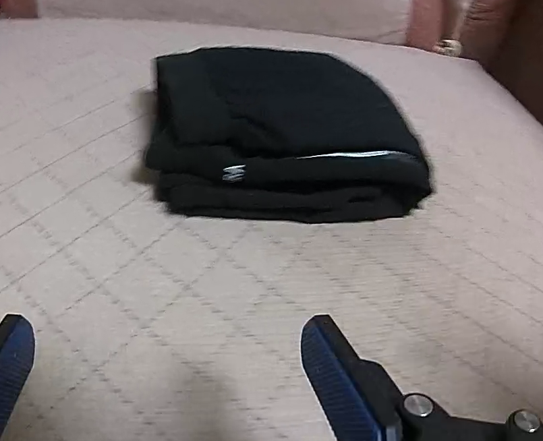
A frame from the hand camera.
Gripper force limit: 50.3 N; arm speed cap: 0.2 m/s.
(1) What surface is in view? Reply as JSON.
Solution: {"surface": "pale fabric with a diamond pattern"}
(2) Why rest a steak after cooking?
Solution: Resting a steak lets its juices redistribute so it stays moist when cut.
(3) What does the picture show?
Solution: A folded black garment lies on a pale, diamond-patterned fabric surface, with dark gripper fingers at the bottom edge.
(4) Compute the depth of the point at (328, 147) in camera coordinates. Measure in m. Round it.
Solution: 0.26 metres
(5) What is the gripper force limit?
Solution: The gripper force limit is 50.3 N.
